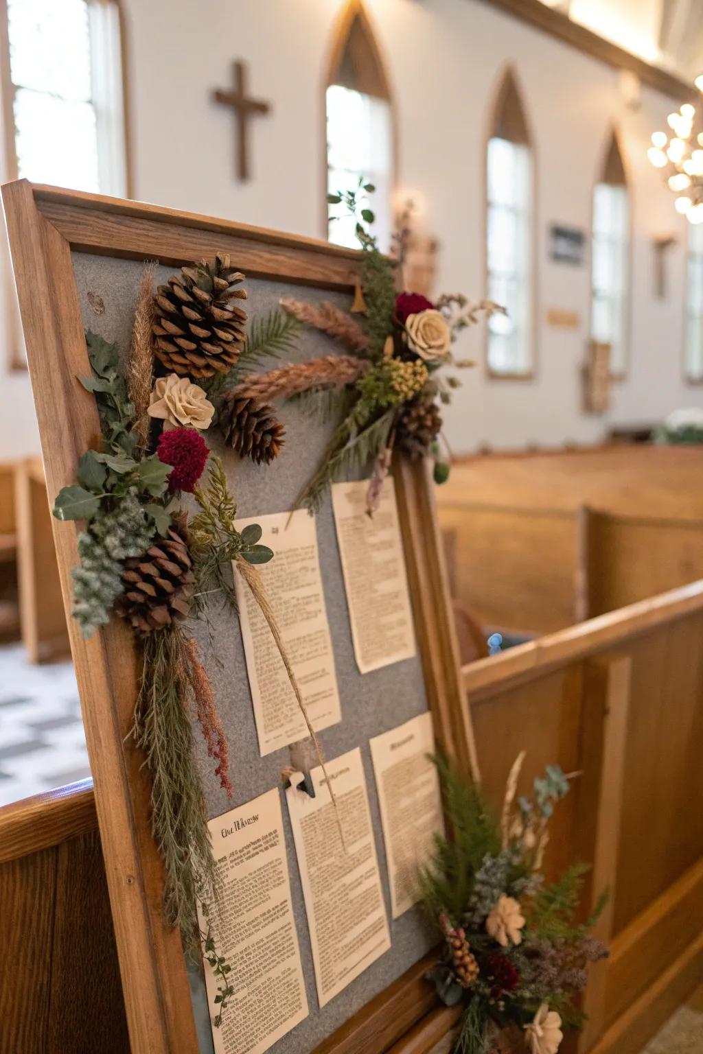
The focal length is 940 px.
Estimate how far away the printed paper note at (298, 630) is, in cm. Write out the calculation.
Edges: (268, 515), (299, 742)
Physical size ≈ 28.5 cm
Apparent size = √((299 − 268)² + (742 − 515)²) = 229 px
Distance from the camera = focal length × physical size / apparent size = 940 × 28.5 / 229 = 117.0 cm
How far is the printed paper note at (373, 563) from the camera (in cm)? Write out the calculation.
Edges: (359, 481), (386, 667)
Physical size ≈ 26.5 cm
Apparent size = √((386 − 359)² + (667 − 481)²) = 188 px
Distance from the camera = focal length × physical size / apparent size = 940 × 26.5 / 188 = 132.5 cm
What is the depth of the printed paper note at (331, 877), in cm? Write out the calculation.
Edges: (316, 766), (350, 983)
Physical size ≈ 28.0 cm
Apparent size = √((350 − 316)² + (983 − 766)²) = 220 px
Distance from the camera = focal length × physical size / apparent size = 940 × 28.0 / 220 = 119.6 cm
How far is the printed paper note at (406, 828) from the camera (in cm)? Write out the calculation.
Edges: (394, 728), (416, 900)
Physical size ≈ 24.5 cm
Apparent size = √((416 − 394)² + (900 − 728)²) = 173 px
Distance from the camera = focal length × physical size / apparent size = 940 × 24.5 / 173 = 133.1 cm
